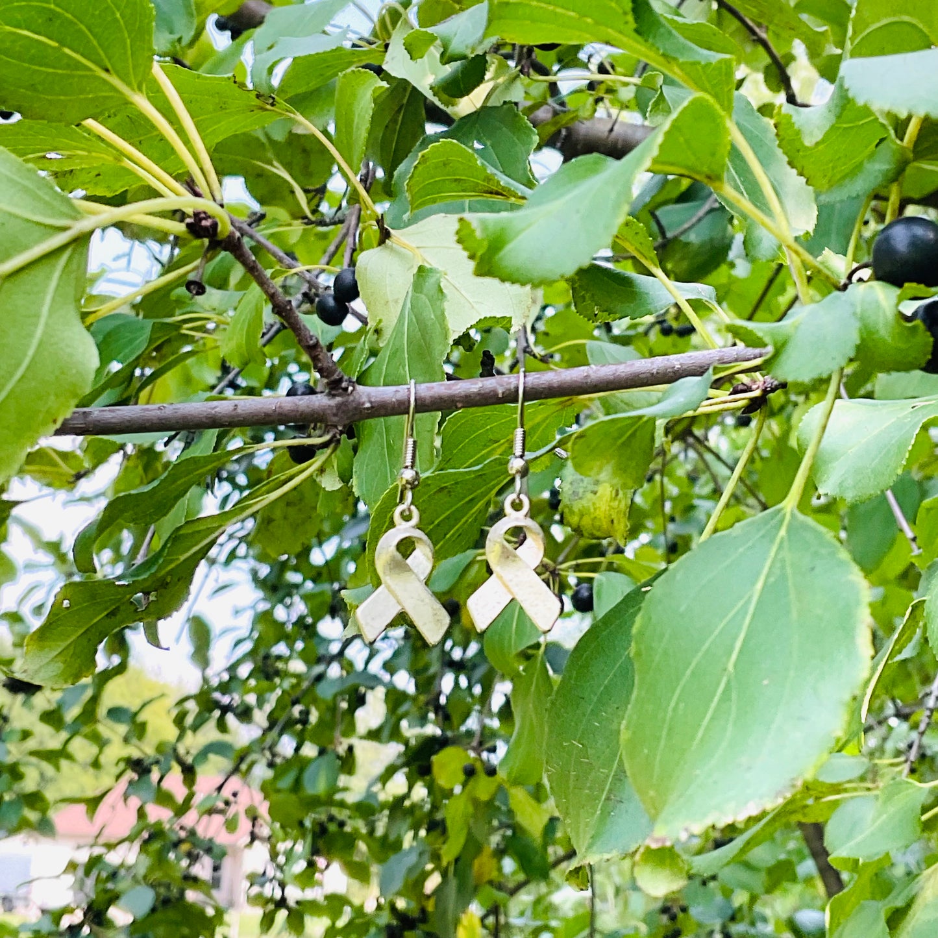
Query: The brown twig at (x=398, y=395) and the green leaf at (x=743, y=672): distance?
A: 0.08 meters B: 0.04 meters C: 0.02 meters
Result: A
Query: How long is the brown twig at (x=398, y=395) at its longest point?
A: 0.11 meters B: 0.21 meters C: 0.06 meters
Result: A
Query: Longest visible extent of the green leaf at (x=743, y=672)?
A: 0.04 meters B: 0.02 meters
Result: A
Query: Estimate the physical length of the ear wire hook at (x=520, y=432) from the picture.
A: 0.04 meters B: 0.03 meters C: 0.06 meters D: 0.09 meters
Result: B
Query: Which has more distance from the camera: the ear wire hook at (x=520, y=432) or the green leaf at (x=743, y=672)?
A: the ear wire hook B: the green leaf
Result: A
